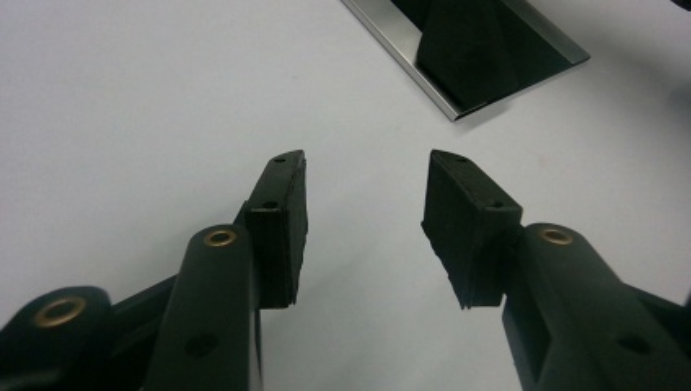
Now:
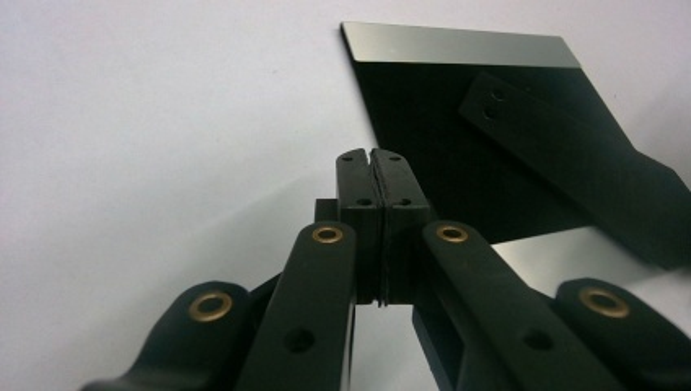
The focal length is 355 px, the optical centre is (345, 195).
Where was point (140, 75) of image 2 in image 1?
[179, 90]
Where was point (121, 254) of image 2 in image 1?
[175, 232]
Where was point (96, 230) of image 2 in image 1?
[154, 213]
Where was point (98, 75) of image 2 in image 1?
[145, 91]
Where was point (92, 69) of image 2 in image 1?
[140, 86]
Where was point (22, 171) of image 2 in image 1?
[92, 168]
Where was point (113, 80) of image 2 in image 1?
[157, 94]
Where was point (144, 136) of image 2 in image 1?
[186, 138]
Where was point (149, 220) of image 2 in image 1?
[195, 205]
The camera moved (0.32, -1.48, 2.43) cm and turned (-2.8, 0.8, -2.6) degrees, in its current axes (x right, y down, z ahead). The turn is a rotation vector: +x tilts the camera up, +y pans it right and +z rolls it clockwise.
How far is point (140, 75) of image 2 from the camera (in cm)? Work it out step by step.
In image 1: (179, 90)
Lens distortion: small
Corrected for the turn = (179, 90) rotated by (2.8, -0.8, 2.6) degrees = (176, 62)
Shift in x = 176 - 140 = 36 px
Pixels from centre = 176 - 345 = -169 px
Depth = (focal length * move right - pixels from centre * move ahead) / shift = (355 * 0.32 - (-169) * 2.43) / 36 = (113.6 - (-410.67)) / 36 = 524.27 / 36 = 14.6 cm
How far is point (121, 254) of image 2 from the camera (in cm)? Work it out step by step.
In image 1: (175, 232)
Lens distortion: small
Corrected for the turn = (175, 232) rotated by (2.8, -0.8, 2.6) degrees = (168, 207)
Shift in x = 168 - 121 = 47 px
Pixels from centre = 168 - 345 = -177 px
Depth = (focal length * move right - pixels from centre * move ahead) / shift = (355 * 0.32 - (-177) * 2.43) / 47 = (113.6 - (-430.11)) / 47 = 543.71 / 47 = 11.6 cm
